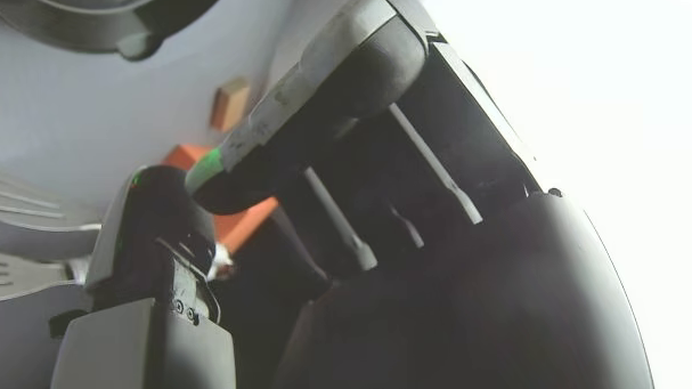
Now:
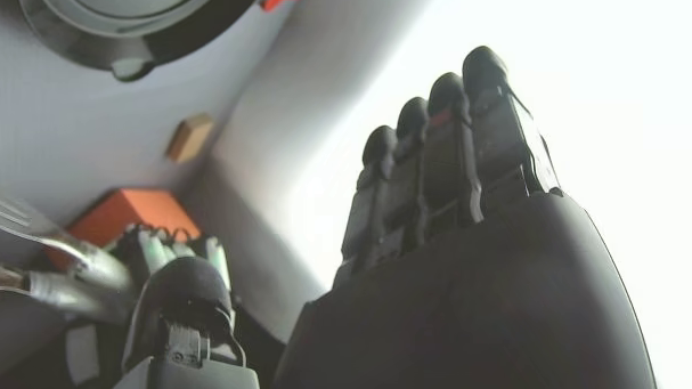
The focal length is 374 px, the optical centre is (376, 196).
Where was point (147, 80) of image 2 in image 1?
[162, 54]
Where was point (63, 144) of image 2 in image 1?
[101, 130]
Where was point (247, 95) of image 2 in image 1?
[281, 49]
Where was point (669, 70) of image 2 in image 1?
out of view
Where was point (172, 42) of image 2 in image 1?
[178, 7]
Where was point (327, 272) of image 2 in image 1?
hidden
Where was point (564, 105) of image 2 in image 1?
[661, 13]
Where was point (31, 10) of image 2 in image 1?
out of view
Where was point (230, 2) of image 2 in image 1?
out of view
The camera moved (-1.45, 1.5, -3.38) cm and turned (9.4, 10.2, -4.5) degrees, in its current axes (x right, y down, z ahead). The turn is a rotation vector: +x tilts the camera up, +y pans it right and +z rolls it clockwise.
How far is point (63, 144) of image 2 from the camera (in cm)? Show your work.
Same point in image 1: (101, 130)
Lens distortion: small
Corrected for the turn = (101, 130) rotated by (-9.4, -10.2, 4.5) degrees = (-5, 159)
Disparity in x = -5 − 63 = -68 px
Pixels from centre = -5 − 376 = -381 px
Depth = (focal length × move right − pixels from centre × move ahead) ÷ disparity = (374 × (-1.45) − (-381) × (-3.38)) ÷ (-68) = (-542.3 − 1287.78) ÷ (-68) = -1830.08 ÷ (-68) = 26.9 cm
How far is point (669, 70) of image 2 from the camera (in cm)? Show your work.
Same point in image 1: out of view, so can't triangulate
Depth ≈ 29.8 cm
